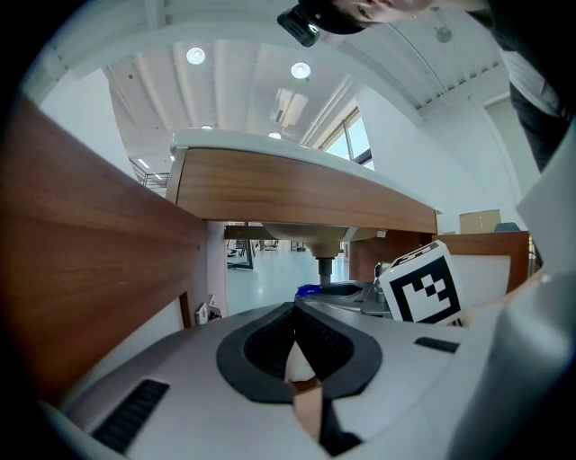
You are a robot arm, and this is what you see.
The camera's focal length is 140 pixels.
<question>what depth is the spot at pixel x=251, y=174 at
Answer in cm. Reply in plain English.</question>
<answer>From the viewpoint of this photo, the spot at pixel x=251, y=174 is 11.8 centimetres away.</answer>
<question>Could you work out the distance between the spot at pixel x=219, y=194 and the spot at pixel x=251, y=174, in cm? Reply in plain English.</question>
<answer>The actual distance between the spot at pixel x=219, y=194 and the spot at pixel x=251, y=174 is close to 3.5 centimetres.</answer>
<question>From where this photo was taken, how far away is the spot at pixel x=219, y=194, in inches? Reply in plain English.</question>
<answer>In this image, the depth of the spot at pixel x=219, y=194 is roughly 4.2 inches.</answer>
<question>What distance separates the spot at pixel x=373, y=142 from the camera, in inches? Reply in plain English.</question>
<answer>The spot at pixel x=373, y=142 appears at a camera distance of 95.8 inches.</answer>
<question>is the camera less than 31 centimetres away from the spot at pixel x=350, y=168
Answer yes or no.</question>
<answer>Yes</answer>
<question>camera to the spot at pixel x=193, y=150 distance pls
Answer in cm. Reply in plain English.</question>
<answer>In camera coordinates, the spot at pixel x=193, y=150 has a depth of 9.9 centimetres.</answer>
